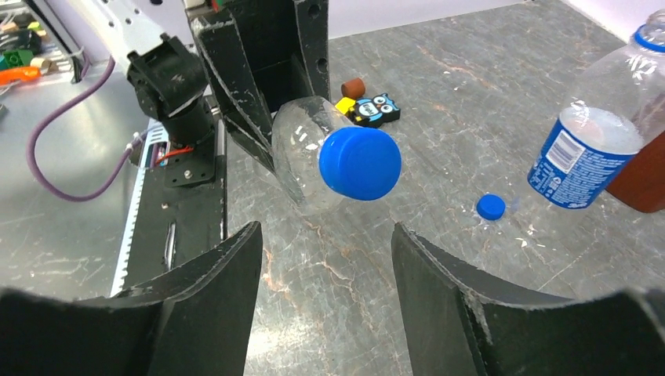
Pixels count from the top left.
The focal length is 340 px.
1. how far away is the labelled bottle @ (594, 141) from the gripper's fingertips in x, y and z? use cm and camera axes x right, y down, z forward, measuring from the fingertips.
(20.8, -5.4, 11.3)
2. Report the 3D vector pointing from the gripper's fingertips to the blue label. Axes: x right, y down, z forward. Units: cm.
(21.1, -3.2, 14.0)
